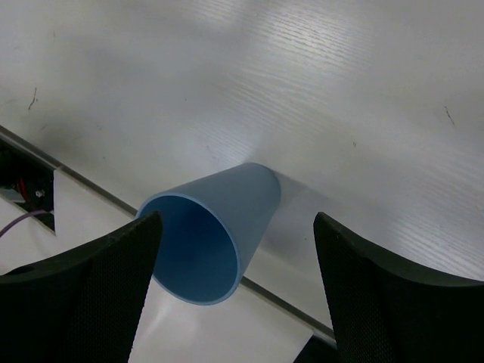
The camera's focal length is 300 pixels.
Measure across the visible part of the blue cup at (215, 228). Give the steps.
Actual size ≈ 8.0 cm
Edge pixels: (199, 179), (236, 288)
Size in pixels = sqrt((236 - 199)^2 + (288 - 179)^2) = 115 px
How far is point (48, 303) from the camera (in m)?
0.066
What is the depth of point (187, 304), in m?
0.398
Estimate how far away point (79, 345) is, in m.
0.079
